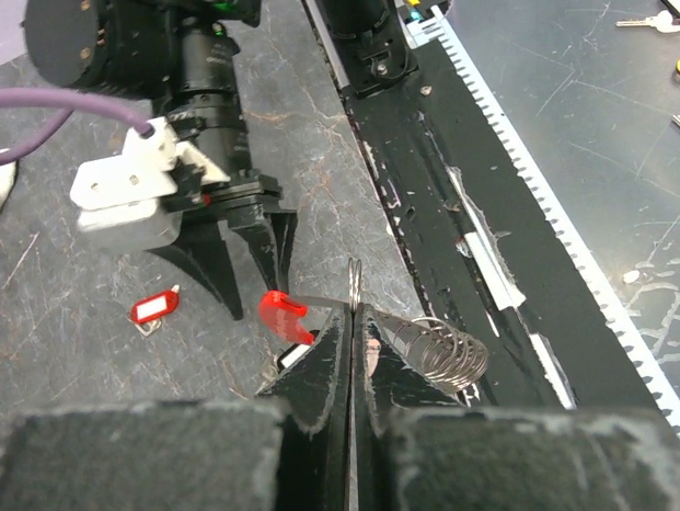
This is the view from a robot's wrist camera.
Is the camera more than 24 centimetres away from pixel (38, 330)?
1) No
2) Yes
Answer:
2
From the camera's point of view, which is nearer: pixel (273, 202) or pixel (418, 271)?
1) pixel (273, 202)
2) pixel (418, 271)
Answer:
1
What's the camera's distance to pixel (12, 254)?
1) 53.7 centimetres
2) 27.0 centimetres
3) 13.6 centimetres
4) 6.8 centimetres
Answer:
1
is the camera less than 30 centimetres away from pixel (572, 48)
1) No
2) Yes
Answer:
1
